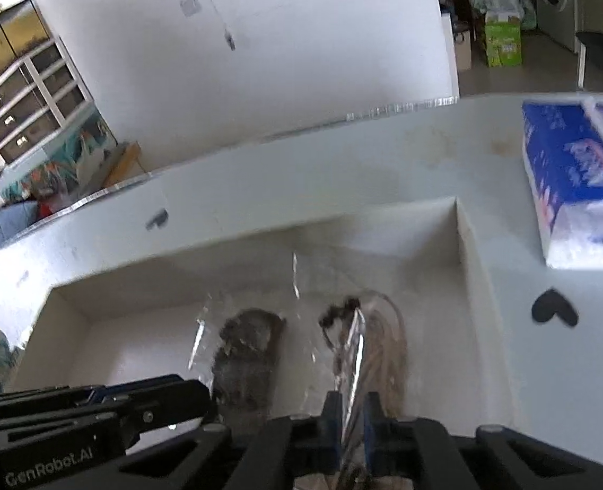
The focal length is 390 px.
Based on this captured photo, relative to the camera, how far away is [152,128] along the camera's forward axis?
4.237 ft

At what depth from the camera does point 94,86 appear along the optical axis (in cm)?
116.8

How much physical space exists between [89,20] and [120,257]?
1.098 metres

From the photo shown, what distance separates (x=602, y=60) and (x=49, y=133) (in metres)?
1.845

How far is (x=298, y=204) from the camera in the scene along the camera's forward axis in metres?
0.316

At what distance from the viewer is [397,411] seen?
0.559ft

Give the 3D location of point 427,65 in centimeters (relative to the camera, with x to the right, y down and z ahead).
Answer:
(35.4, -55.0, 105.5)

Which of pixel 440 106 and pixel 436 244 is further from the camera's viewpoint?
pixel 440 106

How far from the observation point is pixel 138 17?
3.265 ft

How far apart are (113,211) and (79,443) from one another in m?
0.404

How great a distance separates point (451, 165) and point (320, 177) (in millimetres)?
108

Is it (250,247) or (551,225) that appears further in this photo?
(250,247)

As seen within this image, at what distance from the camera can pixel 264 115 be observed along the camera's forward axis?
1237mm

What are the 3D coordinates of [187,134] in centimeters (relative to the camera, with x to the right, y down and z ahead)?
(-40.1, -39.1, 130.7)

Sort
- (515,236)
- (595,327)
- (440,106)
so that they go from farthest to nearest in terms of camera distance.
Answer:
(440,106), (515,236), (595,327)

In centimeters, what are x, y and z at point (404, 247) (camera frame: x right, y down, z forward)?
(5.7, 0.1, 21.7)

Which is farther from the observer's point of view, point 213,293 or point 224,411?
point 213,293

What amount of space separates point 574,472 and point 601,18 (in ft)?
7.915

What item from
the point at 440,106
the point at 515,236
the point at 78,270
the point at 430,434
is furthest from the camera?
the point at 78,270

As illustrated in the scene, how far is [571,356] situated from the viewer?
0.523 ft

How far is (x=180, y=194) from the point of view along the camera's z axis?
0.401 m

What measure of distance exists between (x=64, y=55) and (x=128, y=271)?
1240 mm

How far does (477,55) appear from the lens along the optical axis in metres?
2.064
